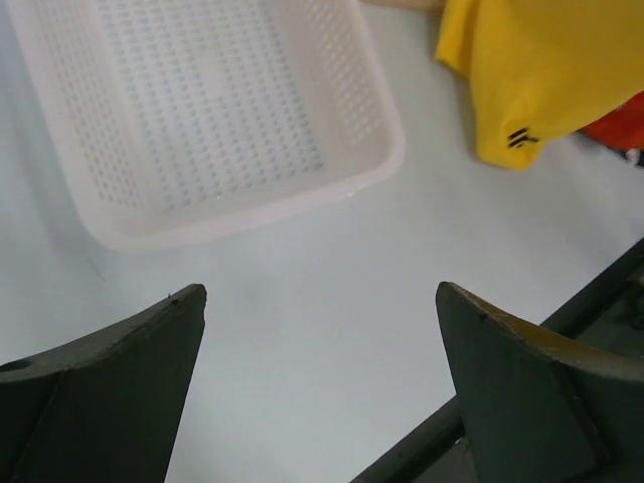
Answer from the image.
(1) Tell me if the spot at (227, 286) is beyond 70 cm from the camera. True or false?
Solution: false
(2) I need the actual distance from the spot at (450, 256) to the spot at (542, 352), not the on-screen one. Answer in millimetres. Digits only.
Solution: 395
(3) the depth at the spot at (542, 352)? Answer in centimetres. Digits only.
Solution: 8.1
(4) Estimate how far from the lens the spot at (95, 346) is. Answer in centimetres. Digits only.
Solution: 8.8
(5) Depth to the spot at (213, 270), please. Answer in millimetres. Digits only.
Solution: 389
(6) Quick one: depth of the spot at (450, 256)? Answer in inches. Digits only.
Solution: 18.2
